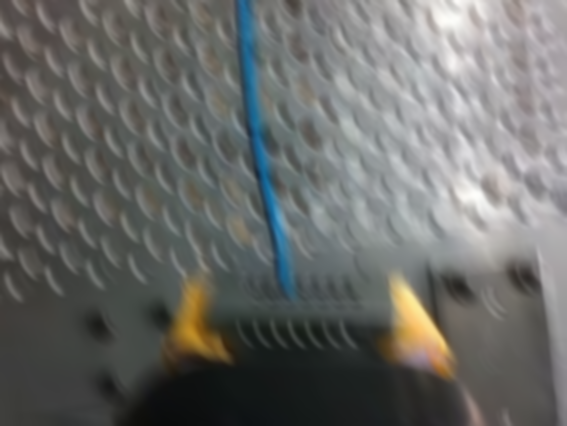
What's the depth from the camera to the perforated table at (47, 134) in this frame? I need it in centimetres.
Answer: 25.4 cm
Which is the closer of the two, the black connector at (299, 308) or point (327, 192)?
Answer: the black connector at (299, 308)
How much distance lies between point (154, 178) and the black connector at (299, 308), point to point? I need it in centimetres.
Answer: 15.8 cm
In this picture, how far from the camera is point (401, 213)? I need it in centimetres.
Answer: 25.0 cm
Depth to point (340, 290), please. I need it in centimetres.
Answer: 11.8 cm
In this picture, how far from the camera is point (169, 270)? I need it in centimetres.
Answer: 25.4 cm
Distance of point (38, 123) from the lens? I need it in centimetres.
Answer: 25.1 cm
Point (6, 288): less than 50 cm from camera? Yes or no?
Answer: yes
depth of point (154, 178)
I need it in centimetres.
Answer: 25.2 cm
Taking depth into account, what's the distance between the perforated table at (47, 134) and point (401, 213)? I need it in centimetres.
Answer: 17.0 cm
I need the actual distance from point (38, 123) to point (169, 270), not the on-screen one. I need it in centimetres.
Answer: 9.1 cm
